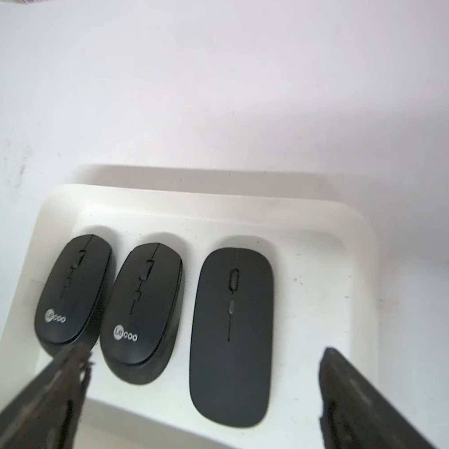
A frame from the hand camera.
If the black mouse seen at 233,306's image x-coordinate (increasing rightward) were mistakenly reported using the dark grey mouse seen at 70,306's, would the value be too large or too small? too small
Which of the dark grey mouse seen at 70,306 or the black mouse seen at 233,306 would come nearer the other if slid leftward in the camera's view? the black mouse
